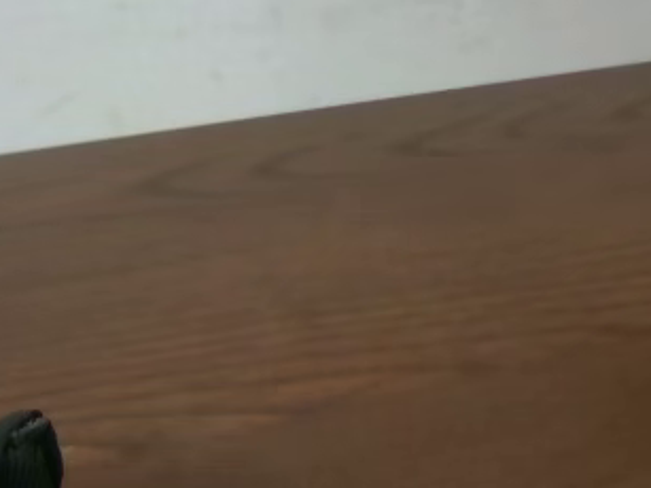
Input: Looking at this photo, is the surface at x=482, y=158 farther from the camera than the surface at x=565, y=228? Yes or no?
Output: yes
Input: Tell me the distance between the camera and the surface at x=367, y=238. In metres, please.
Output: 0.440
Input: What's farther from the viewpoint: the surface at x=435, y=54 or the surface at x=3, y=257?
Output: surface at x=435, y=54
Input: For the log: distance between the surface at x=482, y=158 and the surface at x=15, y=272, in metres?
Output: 0.329
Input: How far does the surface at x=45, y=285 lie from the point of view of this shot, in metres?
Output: 0.426
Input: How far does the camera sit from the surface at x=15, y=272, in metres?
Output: 0.439
